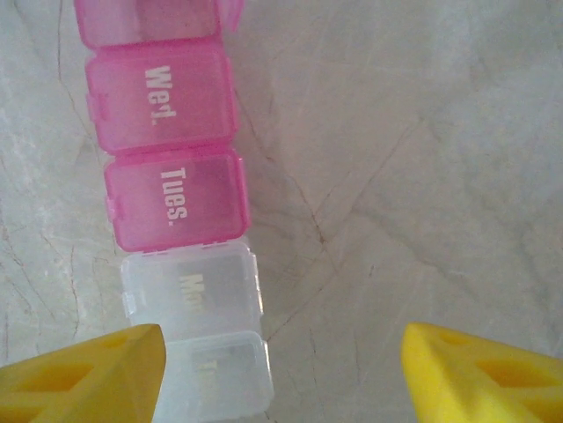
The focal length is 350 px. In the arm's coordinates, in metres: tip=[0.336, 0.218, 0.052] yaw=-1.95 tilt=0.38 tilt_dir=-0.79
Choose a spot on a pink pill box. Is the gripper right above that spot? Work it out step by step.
Pink pill box: pixel (182, 197)
Where the gripper would land: (266, 294)
Gap right in the image ≈ -0.026 m
Gap up in the image ≈ 0.039 m
Image right, in the arm's axes = (cos(yaw), sin(yaw)) = (cos(-1.95), sin(-1.95)) = (-0.370, -0.929)
Image up, in the arm's axes = (-sin(yaw), cos(yaw)) = (0.929, -0.370)
Move = gap right × image right + gap up × image up = -0.026 × (-0.370, -0.929) + 0.039 × (0.929, -0.370) = (0.046, 0.010) m
Goal = tip + move = (0.336, 0.218) + (0.046, 0.010) = (0.382, 0.228) m
Length of the move = √(0.046² + 0.010²) = 0.047 m
Lined up (within 0.02 m)? 0.047 ≥ 0.02, so no
